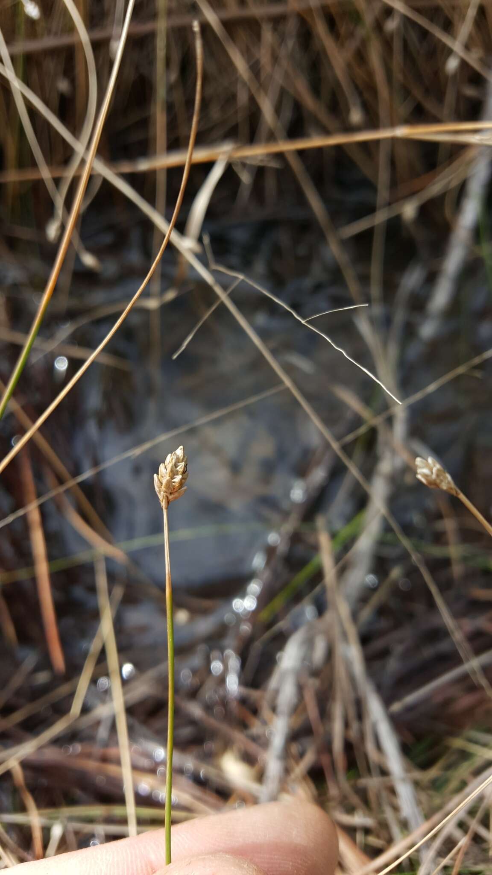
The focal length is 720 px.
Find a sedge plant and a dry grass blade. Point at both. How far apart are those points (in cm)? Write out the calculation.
Sedge plant: pixel (168, 492), depth ≈ 9.4 cm
Dry grass blade: pixel (115, 690), depth ≈ 19.4 cm
Difference across the image ≈ 6.6 cm
Depth difference = 19.4 - 9.4 = 10.0 cm
Total distance = sqrt(difference across the image^2 + depth difference^2) = sqrt(6.6^2 + 10.0^2) = 12.0 cm
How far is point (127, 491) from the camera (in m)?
0.24
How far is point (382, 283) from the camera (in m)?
0.27
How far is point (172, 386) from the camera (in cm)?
25.7
